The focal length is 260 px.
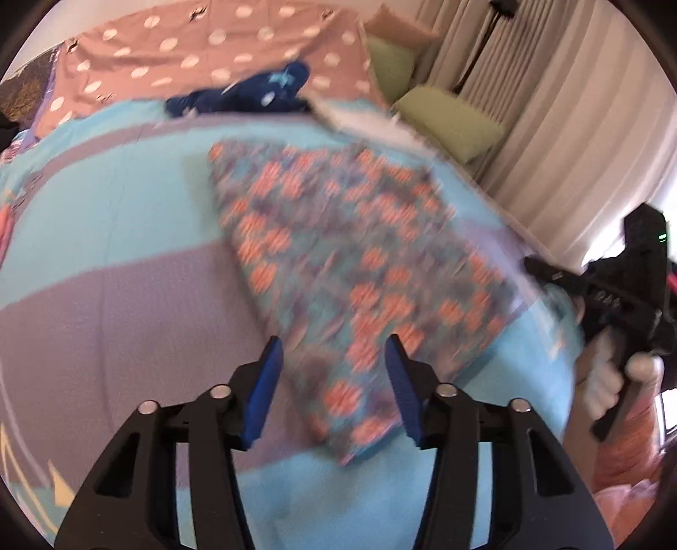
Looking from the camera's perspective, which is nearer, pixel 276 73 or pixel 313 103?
pixel 276 73

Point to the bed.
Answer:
[105,305]

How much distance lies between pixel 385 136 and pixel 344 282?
0.355 m

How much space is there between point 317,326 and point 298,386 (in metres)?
0.040

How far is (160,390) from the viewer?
10.4 centimetres

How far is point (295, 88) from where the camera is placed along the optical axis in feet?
1.436

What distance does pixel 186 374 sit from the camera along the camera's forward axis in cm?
11.4

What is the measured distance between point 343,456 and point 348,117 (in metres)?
0.464

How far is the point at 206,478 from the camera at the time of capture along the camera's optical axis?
0.040 meters

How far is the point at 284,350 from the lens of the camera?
0.140 m

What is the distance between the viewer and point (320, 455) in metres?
0.108

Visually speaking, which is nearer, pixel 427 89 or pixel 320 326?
pixel 320 326

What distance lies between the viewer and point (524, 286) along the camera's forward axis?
28.2 centimetres

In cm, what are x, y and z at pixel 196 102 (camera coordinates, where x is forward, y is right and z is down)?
(44.4, -32.3, -40.3)

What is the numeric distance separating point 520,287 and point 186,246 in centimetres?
36.6

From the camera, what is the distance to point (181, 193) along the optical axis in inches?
7.95

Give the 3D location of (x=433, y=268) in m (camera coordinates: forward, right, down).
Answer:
(0.205, 0.081, -0.006)

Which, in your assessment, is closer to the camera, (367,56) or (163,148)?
(163,148)
